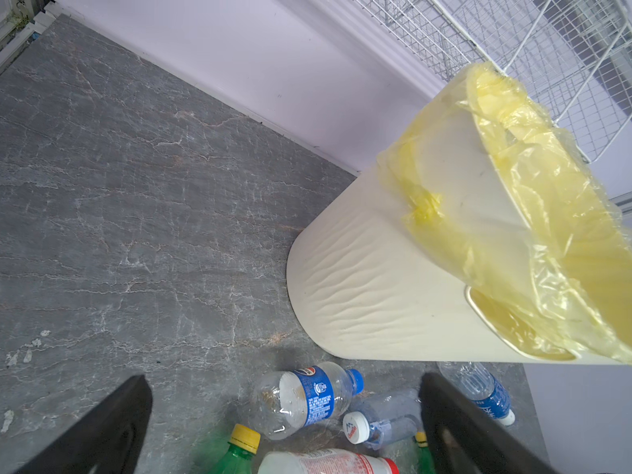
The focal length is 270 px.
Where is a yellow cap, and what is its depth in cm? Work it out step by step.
Position in the image: (246, 438)
Edges: (232, 432), (259, 444)
Size in pixels = √((259 - 232)² + (444 - 432)²) = 30 px
Actual size ≈ 3.0 cm
Distance from the camera = focal length × actual size / size in pixels = 270 × 3.0 / 30 = 27.0 cm
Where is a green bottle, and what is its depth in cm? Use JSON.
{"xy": [224, 468], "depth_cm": 26.5}
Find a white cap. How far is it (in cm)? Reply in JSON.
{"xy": [356, 423], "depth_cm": 34.9}
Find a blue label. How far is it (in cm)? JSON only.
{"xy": [318, 389], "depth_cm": 32.2}
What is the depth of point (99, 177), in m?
0.346
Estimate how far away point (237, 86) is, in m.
0.509
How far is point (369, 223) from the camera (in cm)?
26.7
